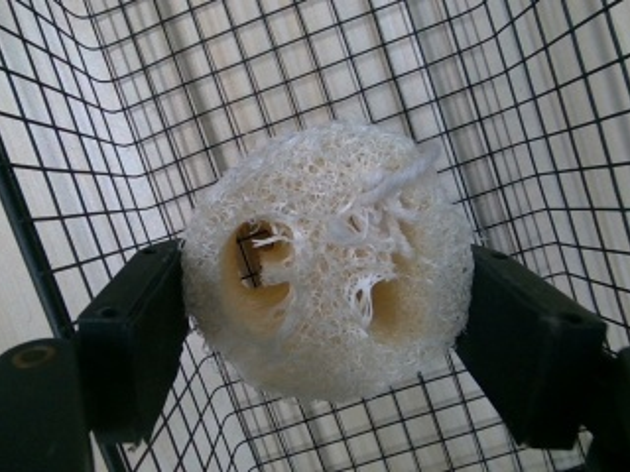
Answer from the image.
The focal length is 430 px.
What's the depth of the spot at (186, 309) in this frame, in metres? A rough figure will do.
Its depth is about 0.09 m.

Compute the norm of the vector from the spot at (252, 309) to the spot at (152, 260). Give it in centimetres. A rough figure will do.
My estimate is 2 cm.

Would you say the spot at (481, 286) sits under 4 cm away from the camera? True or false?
false

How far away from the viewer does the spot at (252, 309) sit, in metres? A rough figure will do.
Close to 0.08 m.

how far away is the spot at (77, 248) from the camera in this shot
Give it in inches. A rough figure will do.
Approximately 7 in.

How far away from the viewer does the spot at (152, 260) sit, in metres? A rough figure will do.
Roughly 0.08 m.

